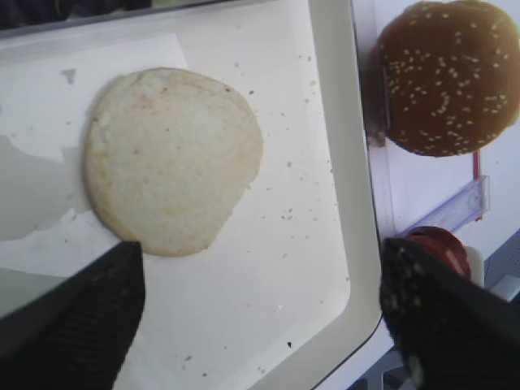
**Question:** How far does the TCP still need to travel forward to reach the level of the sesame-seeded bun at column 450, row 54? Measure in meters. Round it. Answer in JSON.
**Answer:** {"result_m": 0.11}

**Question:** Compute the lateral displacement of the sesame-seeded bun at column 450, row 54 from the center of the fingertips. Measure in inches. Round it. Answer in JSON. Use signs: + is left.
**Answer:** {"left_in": -4}

